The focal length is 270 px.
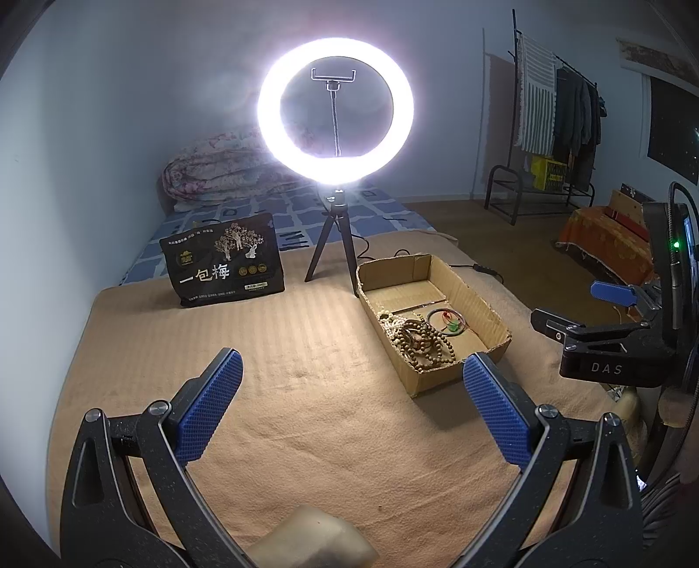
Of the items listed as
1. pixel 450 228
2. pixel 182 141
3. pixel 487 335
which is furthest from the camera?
pixel 450 228

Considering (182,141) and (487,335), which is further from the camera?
(182,141)

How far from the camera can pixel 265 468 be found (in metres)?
0.249

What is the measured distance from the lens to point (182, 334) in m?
0.429

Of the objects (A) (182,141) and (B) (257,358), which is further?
(A) (182,141)

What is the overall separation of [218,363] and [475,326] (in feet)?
1.406

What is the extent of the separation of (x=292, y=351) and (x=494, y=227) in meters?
1.709

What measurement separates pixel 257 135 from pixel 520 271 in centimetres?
143.3

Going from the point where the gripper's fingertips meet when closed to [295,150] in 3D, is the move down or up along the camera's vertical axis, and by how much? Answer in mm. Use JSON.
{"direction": "up", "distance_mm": 242}

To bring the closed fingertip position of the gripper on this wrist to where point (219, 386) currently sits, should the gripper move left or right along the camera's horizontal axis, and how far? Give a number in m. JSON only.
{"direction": "left", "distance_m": 0.048}

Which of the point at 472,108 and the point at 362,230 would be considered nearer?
the point at 362,230

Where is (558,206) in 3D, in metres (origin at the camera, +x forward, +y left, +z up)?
(2.185, -2.233, 0.747)

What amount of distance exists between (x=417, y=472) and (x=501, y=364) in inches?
8.82

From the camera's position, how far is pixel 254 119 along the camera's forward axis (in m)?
1.312

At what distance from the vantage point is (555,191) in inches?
69.28

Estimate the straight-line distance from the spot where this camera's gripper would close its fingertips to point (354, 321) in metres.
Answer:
0.341

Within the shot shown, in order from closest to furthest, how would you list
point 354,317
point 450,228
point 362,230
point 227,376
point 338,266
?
point 227,376 < point 354,317 < point 338,266 < point 362,230 < point 450,228

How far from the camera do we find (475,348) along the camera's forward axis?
1.288 feet

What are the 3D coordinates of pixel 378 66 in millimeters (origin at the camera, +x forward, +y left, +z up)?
(338, -46, 338)

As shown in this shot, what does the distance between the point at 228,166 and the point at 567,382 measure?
131.8 cm

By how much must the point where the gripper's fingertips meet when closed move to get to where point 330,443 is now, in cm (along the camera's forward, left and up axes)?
(15.3, 2.3, -17.0)

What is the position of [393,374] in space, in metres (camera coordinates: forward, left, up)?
(0.370, -0.063, -0.144)

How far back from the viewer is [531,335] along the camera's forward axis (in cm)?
41.5

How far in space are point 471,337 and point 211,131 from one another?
1.630 metres

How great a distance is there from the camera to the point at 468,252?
138.6 centimetres

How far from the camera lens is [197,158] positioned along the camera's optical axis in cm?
94.1

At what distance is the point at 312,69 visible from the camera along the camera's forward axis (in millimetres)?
331
